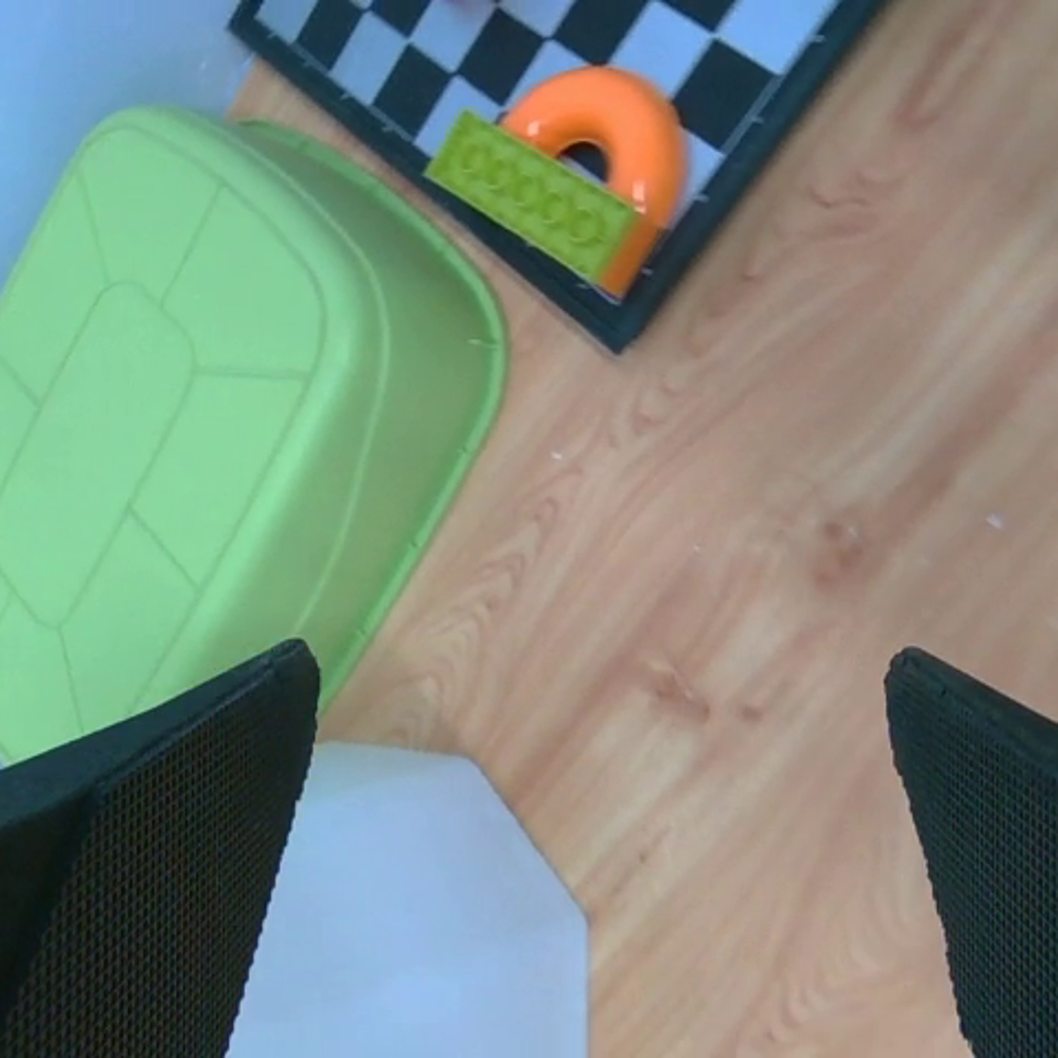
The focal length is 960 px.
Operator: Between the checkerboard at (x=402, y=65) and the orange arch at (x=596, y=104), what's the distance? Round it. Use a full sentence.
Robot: Measured in 3D, the distance from the checkerboard at (x=402, y=65) to the orange arch at (x=596, y=104) is 13cm.
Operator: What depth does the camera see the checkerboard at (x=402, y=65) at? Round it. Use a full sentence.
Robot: The estimated depth of the checkerboard at (x=402, y=65) from the camera is 45cm.
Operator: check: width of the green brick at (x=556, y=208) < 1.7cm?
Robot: No
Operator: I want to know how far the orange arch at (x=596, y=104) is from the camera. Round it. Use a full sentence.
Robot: The orange arch at (x=596, y=104) sits 38cm from the camera.
